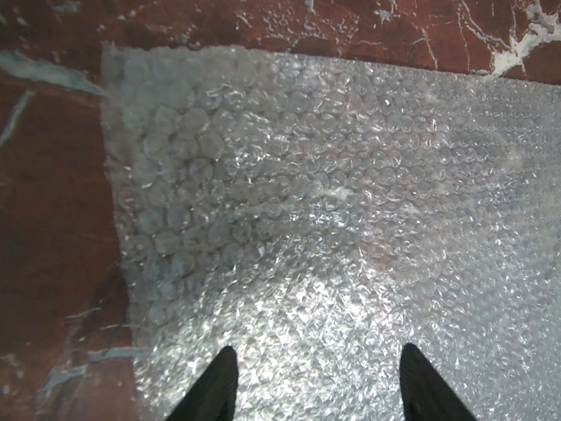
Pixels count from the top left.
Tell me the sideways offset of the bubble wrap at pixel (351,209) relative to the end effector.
1.9 centimeters right, approximately.

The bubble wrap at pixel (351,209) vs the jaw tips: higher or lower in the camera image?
In the camera image, the bubble wrap at pixel (351,209) appears higher than the jaw tips.

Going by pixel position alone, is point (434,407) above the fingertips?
No.

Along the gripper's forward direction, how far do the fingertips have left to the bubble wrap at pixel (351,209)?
Around 7.5 centimeters to go.

